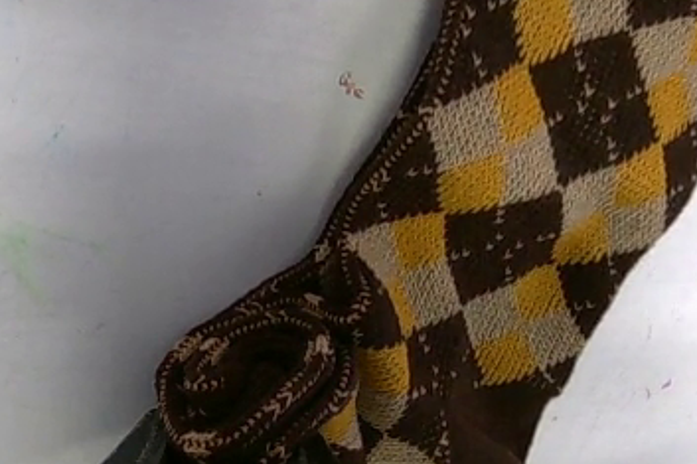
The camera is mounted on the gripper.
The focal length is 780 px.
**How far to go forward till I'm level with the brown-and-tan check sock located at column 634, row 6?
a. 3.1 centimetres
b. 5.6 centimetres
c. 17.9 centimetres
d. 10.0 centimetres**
b

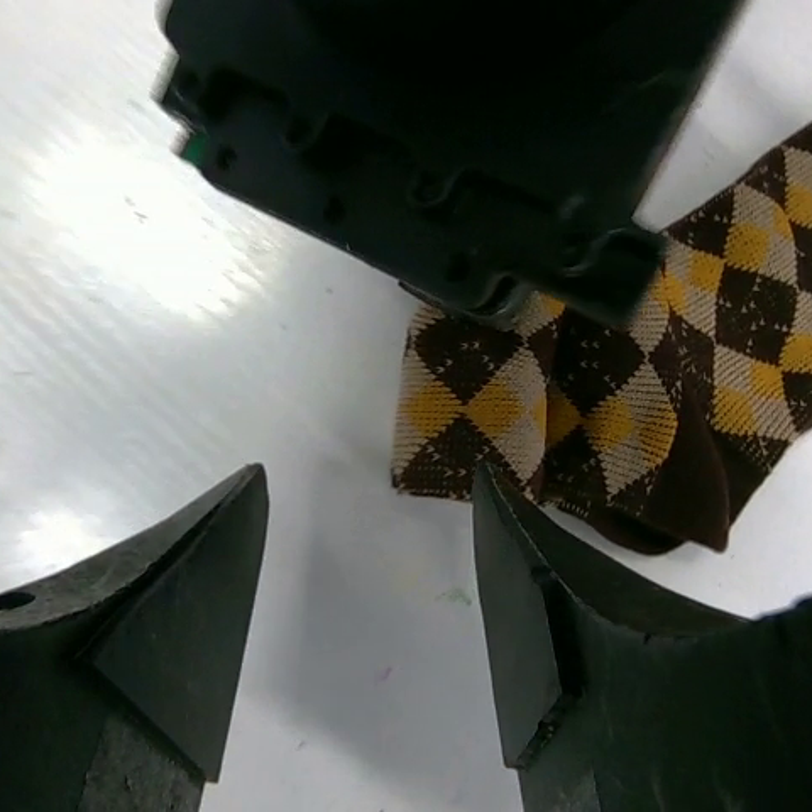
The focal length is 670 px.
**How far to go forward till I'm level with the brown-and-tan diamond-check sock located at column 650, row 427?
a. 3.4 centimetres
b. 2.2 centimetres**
a

